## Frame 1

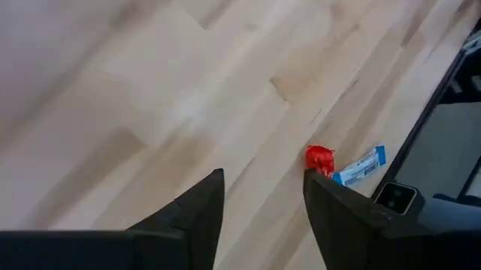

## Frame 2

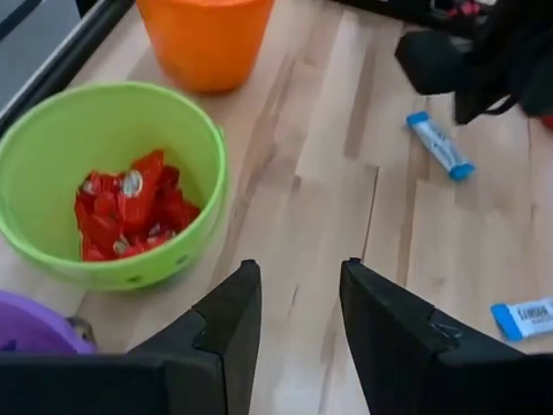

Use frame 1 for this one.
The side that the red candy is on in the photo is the right.
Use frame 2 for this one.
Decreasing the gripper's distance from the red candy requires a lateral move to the left.
